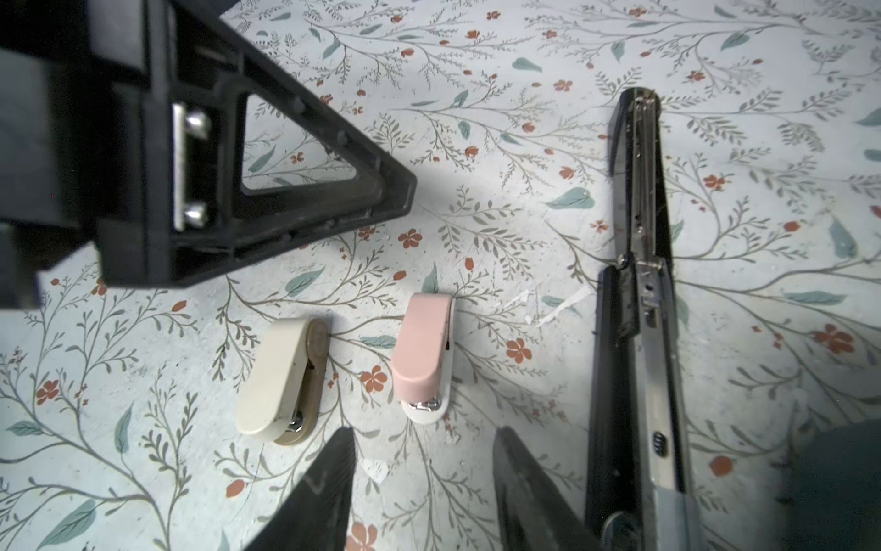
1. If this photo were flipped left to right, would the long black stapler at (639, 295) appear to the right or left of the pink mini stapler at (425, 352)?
left
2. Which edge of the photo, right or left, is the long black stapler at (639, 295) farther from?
left
